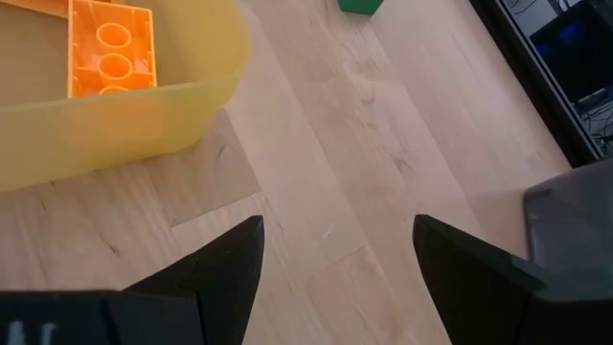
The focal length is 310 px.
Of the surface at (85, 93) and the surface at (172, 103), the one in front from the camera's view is the surface at (172, 103).
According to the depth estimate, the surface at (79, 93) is 11.9cm from the camera.
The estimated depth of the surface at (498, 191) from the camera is 23.6cm.
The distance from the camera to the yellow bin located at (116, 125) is 9.6cm.
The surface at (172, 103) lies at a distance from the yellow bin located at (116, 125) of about 1.9cm.
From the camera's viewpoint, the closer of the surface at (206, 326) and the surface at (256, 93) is the surface at (206, 326).
